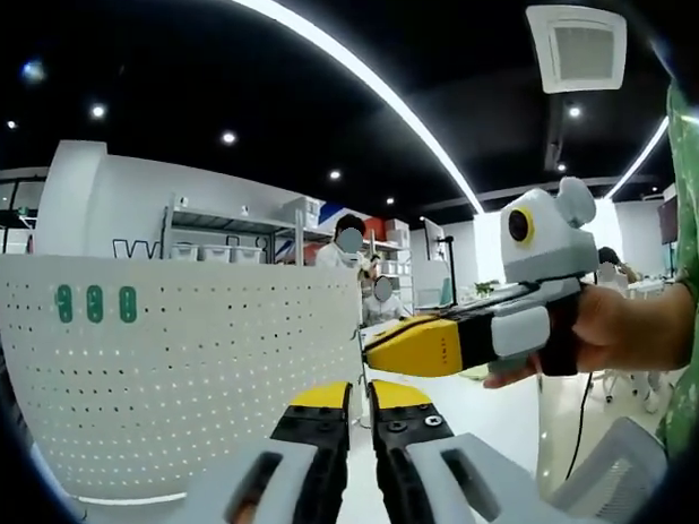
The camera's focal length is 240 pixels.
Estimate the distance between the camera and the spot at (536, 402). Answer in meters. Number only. 0.38
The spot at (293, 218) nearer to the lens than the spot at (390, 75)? no
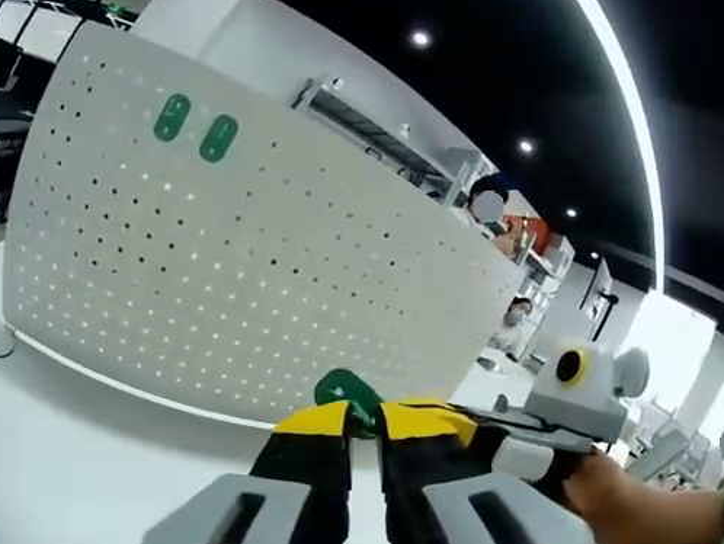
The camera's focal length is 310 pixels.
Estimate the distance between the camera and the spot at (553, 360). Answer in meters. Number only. 0.19
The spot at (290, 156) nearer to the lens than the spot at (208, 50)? yes
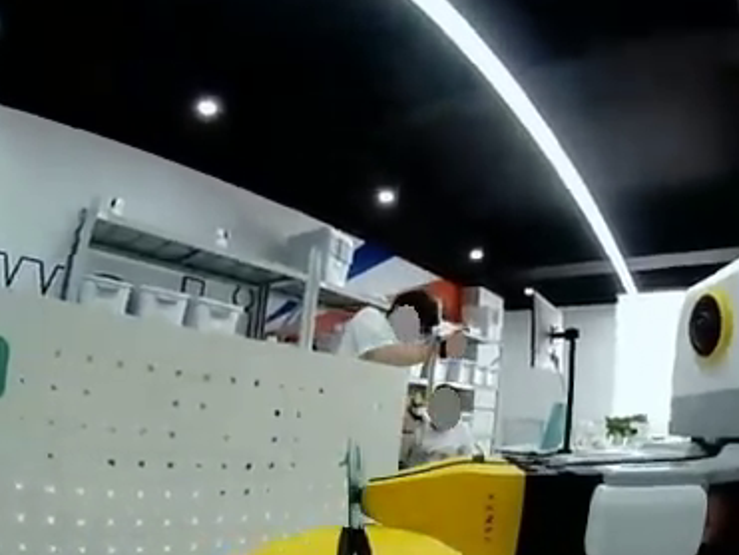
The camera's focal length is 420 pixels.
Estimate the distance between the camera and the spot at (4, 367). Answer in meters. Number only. 0.21
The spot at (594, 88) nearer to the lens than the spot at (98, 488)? no
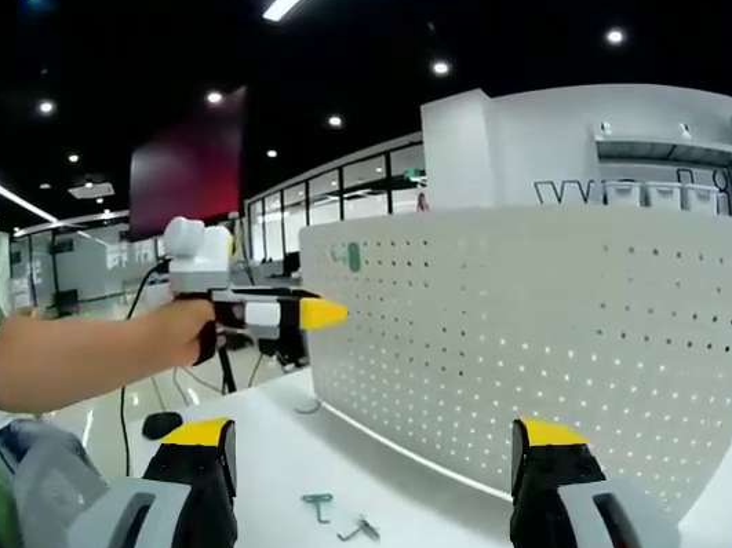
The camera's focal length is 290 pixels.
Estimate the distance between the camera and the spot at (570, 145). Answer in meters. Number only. 1.94
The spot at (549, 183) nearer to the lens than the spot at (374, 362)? no
